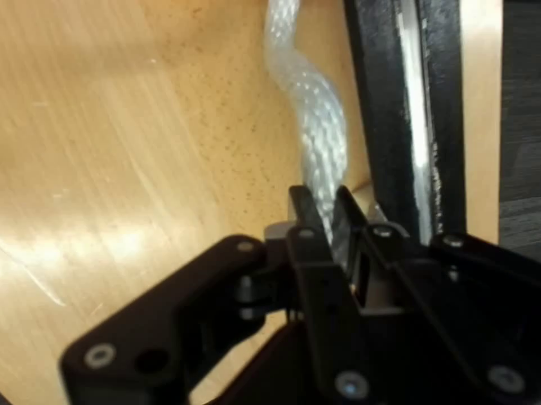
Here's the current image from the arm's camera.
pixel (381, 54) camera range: 232 mm.
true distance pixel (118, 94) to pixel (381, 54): 155 mm.
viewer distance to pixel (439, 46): 243 mm.
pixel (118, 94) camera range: 246 mm.
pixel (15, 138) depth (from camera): 236 mm.
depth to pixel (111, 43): 233 mm.
